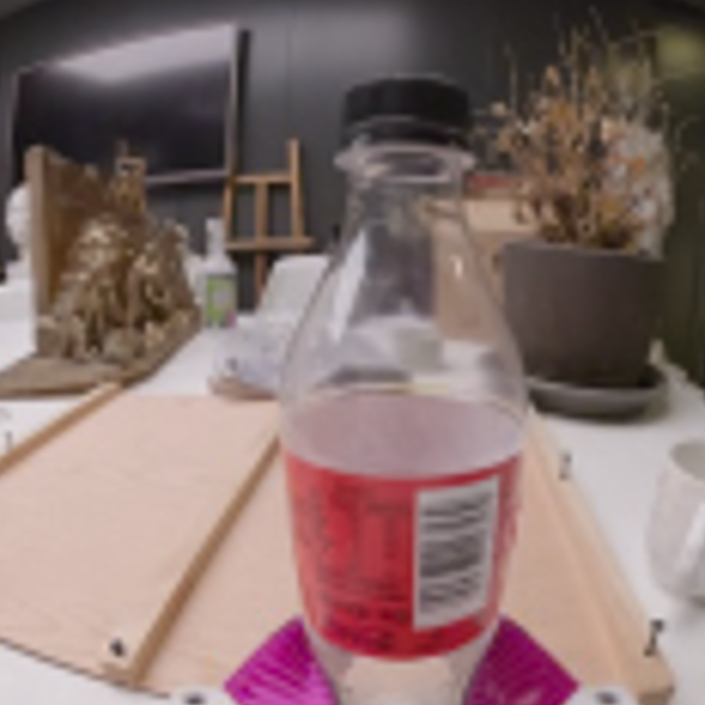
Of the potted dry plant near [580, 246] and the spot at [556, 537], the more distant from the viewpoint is the potted dry plant near [580, 246].
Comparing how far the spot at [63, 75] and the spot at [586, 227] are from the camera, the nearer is the spot at [586, 227].
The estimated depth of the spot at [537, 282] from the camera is 24 inches.
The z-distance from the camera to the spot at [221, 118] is 98 inches.
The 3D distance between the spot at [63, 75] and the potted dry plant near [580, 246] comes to 120 inches.
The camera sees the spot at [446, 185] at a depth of 4 inches.
